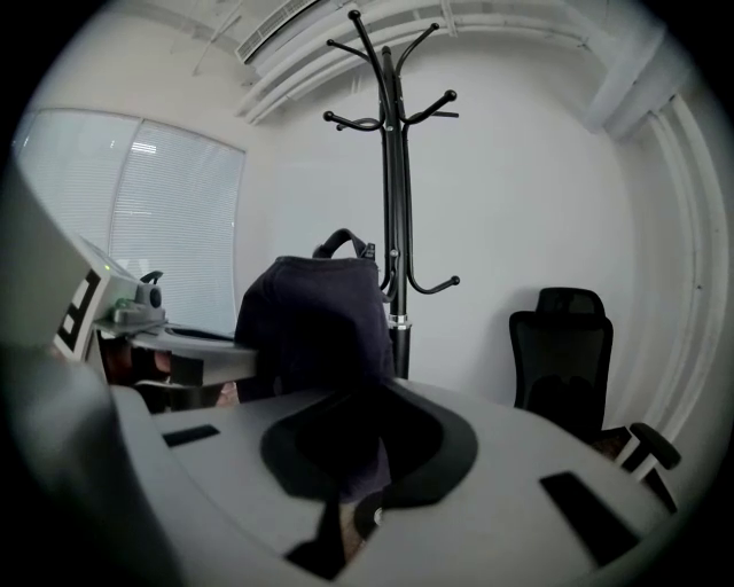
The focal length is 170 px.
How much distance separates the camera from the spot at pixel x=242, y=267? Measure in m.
approx. 1.392 m
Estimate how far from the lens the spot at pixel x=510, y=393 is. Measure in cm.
approx. 70.1 cm
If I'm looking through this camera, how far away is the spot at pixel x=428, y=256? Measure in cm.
approx. 86.4 cm
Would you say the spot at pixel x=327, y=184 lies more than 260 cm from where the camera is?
no
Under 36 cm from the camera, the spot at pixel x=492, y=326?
no
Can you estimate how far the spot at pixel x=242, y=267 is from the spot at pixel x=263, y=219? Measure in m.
approx. 0.502 m
